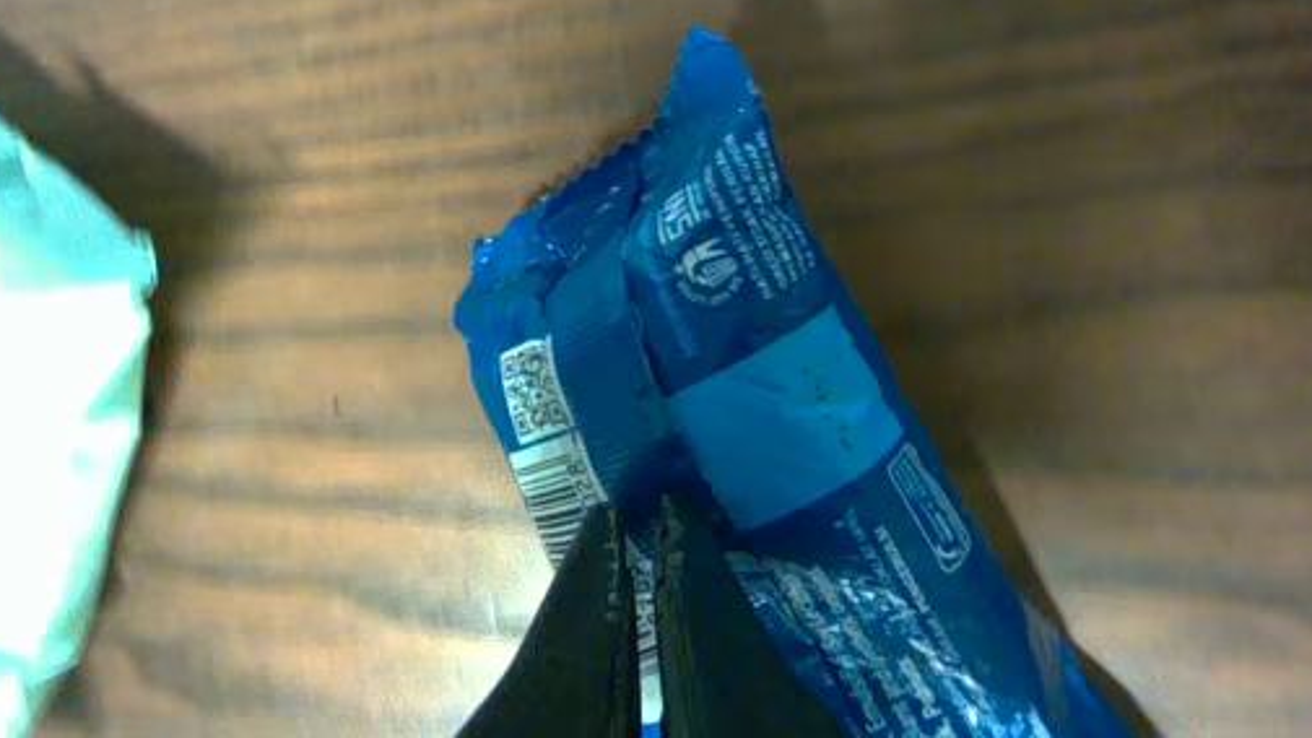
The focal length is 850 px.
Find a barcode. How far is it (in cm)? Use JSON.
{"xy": [539, 411], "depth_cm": 10.5}
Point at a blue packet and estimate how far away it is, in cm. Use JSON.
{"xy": [684, 370], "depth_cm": 10.2}
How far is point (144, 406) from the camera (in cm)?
14.8
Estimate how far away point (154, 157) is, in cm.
14.9
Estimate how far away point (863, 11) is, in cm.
12.3
